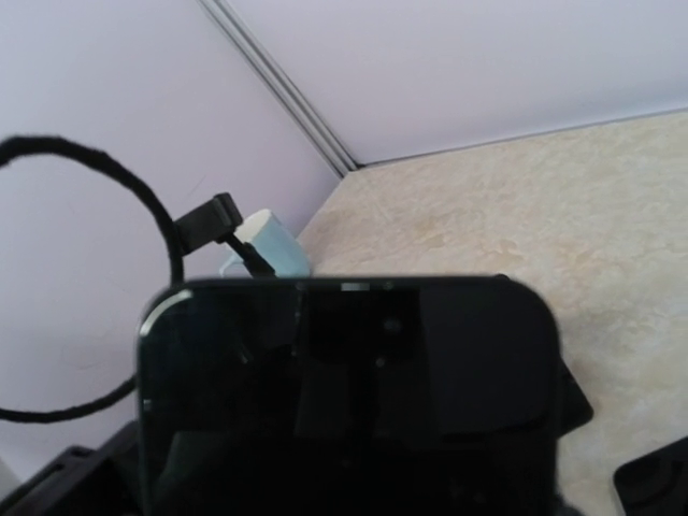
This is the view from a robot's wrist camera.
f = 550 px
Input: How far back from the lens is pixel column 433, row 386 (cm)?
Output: 8.3
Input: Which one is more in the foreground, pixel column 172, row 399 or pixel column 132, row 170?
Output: pixel column 172, row 399
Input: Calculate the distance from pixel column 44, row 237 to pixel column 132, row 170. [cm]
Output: 16.8
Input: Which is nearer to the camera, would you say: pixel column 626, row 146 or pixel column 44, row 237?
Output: pixel column 626, row 146
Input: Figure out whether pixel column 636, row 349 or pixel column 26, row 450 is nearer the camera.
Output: pixel column 636, row 349
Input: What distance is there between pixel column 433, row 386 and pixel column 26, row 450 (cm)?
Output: 81.9
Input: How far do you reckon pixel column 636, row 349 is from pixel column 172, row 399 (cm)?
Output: 39.3
